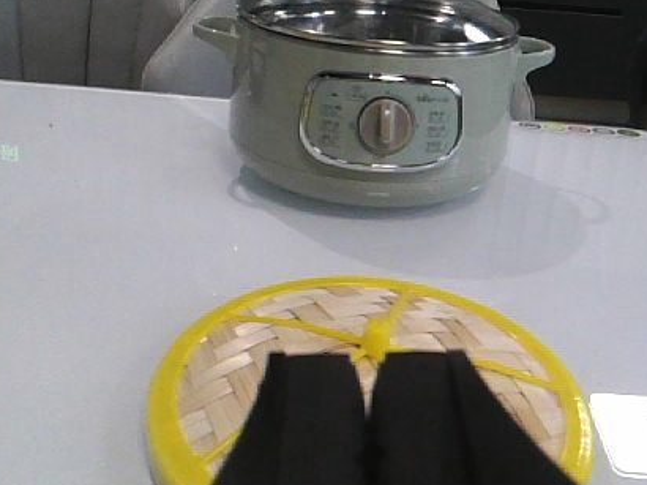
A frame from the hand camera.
From the lens, the spot at pixel (115, 294) is about 503 mm away.
The z-distance from the camera to the spot at pixel (439, 316) is 446 mm.
Of the two, the spot at pixel (202, 176) and the spot at pixel (480, 406), the farther is the spot at pixel (202, 176).
Checking the spot at pixel (205, 54) against the spot at pixel (198, 188), the farther from the camera turns out to be the spot at pixel (205, 54).
